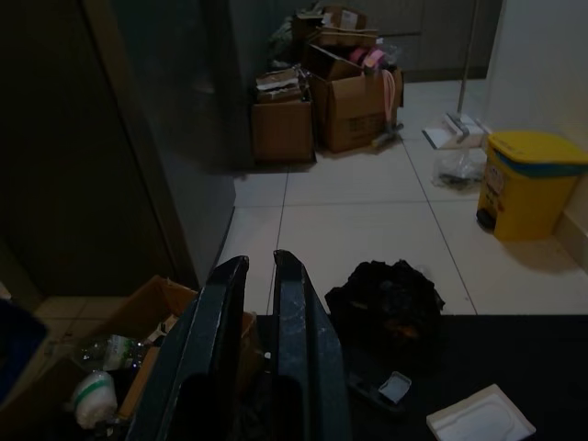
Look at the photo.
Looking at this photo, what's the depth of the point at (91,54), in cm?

Around 71.8 cm

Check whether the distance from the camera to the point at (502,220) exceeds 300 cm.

No

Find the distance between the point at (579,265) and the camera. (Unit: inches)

Around 43.6 in

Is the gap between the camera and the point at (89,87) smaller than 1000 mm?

Yes

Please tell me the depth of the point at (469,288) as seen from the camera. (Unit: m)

Around 1.067 m

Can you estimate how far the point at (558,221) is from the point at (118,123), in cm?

Around 131.6 cm

